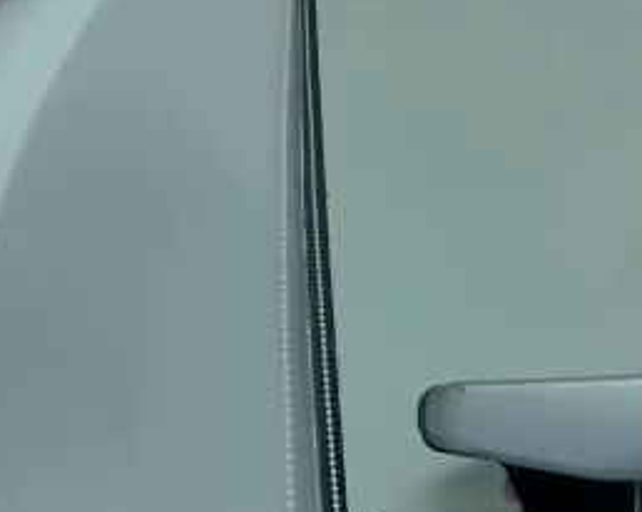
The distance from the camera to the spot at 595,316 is 8.0 inches.
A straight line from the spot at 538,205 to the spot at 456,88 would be 5.5 inches long.
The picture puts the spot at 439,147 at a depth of 11.8 inches.
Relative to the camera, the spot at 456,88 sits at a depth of 12.7 inches.
